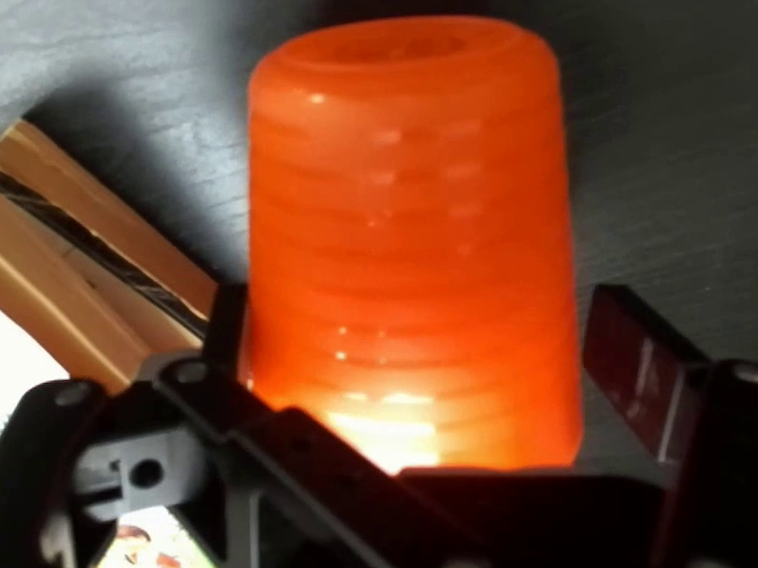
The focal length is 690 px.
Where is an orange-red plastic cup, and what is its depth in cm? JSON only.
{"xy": [414, 327], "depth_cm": 12.6}
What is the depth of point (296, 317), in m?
0.136
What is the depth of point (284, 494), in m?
0.085
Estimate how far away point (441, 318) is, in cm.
12.6
